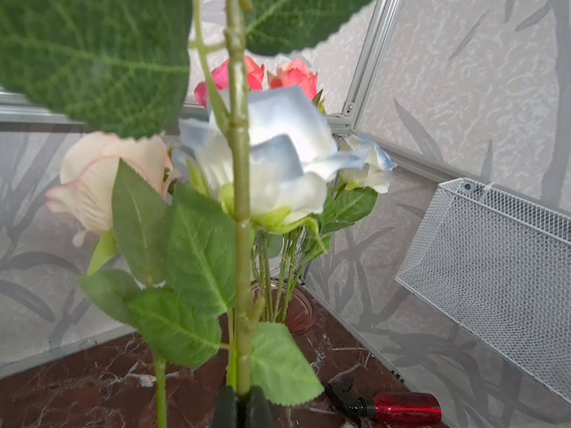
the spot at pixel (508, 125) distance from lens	54.8 centimetres
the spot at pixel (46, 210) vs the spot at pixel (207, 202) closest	the spot at pixel (207, 202)
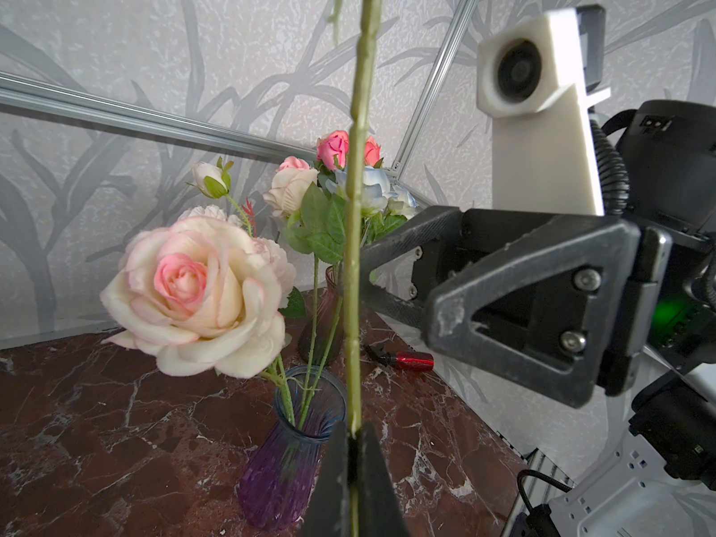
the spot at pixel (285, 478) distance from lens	39.3 centimetres
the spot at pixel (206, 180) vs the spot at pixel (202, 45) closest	the spot at pixel (206, 180)
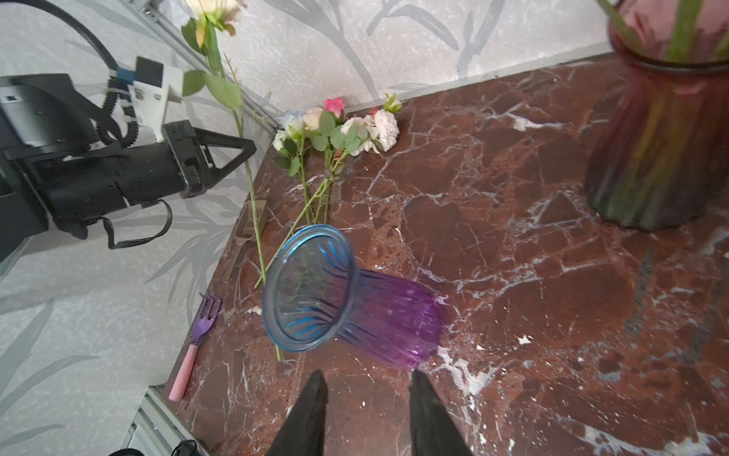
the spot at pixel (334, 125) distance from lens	65.2 centimetres
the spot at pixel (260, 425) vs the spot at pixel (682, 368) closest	the spot at pixel (682, 368)
